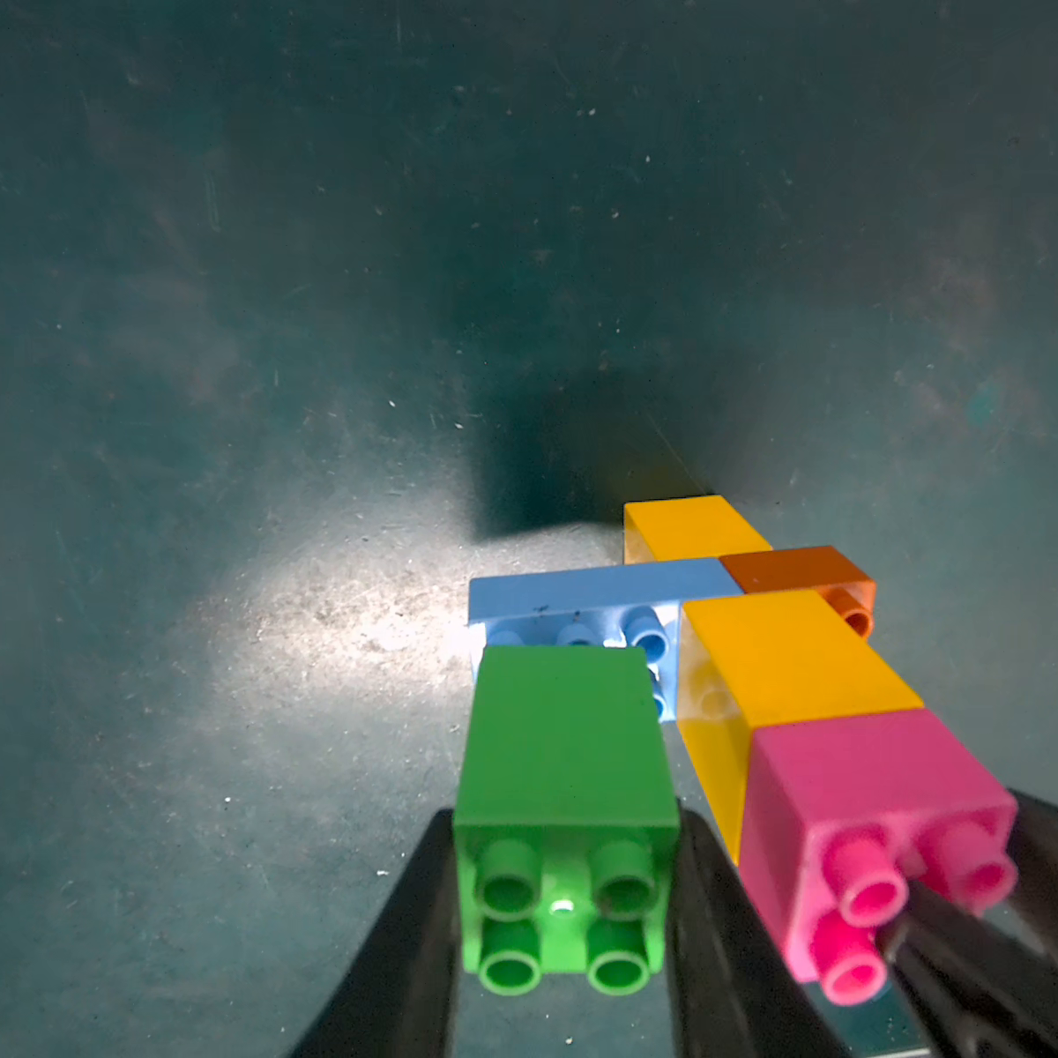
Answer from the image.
If this photo were printed on thin paper and held up to a light, would the yellow brick at (778, 663) look to the right or left of the green brick at (566, 821) when seen from the back? Format: JSON
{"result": "left"}
If the pink brick at (878, 806) were pushed directly toward the centre of the photo, which way would it move in the image, right or left? Format: JSON
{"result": "left"}
Trading the positions of the pink brick at (878, 806) and the green brick at (566, 821), which of them, the pink brick at (878, 806) or the green brick at (566, 821), moves to the left? Format: JSON
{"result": "the pink brick"}
